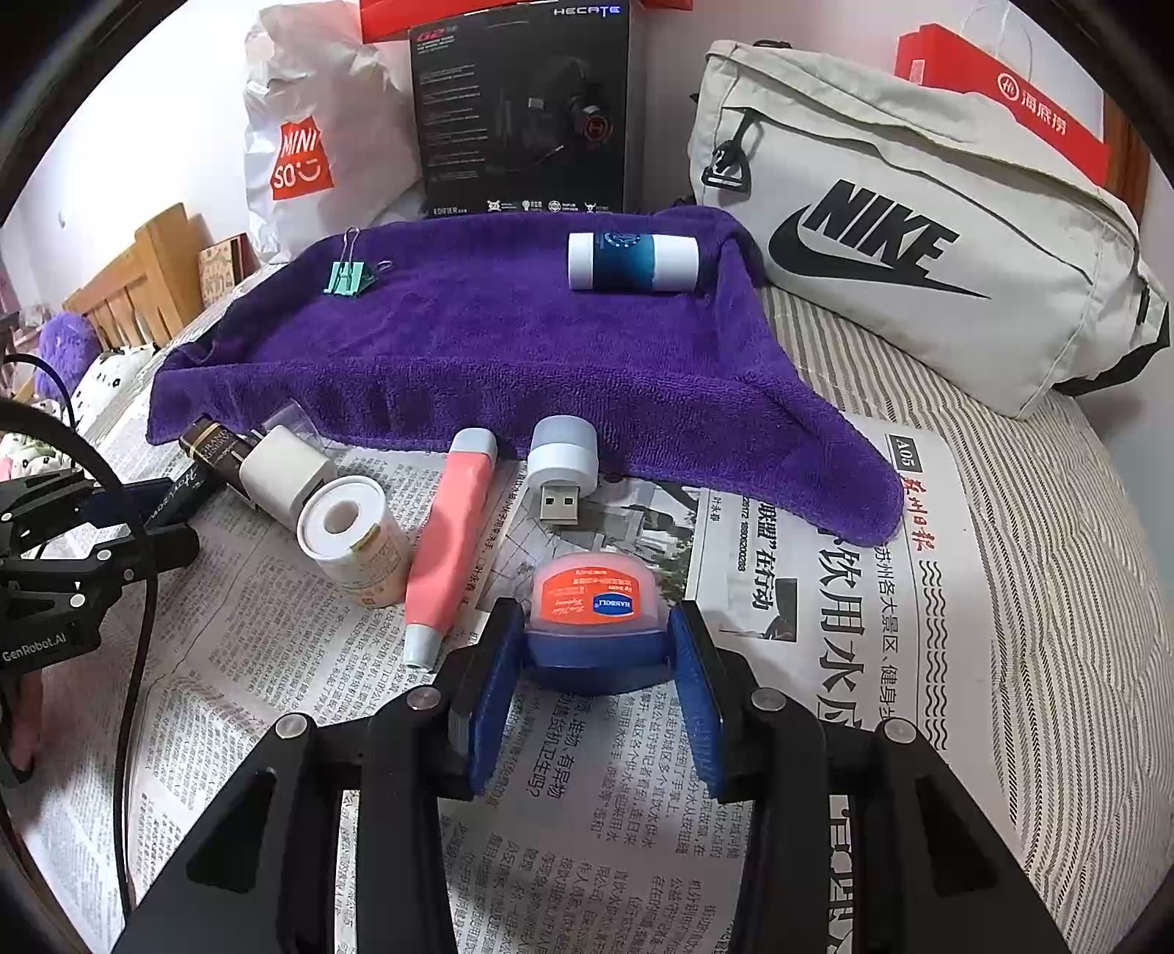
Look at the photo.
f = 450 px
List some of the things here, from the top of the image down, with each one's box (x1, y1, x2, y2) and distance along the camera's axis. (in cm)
1. purple towel: [147, 208, 903, 545]; 23.0 cm
2. green binder clip: [324, 227, 392, 297]; 26.3 cm
3. white blue cylindrical bottle: [568, 233, 699, 292]; 22.9 cm
4. newspaper: [12, 393, 1006, 954]; 8.7 cm
5. white USB light: [528, 415, 599, 525]; 13.8 cm
6. white paper roll: [239, 425, 338, 530]; 12.8 cm
7. pink tube: [404, 429, 497, 669]; 12.6 cm
8. white paper roll: [297, 476, 411, 608]; 11.8 cm

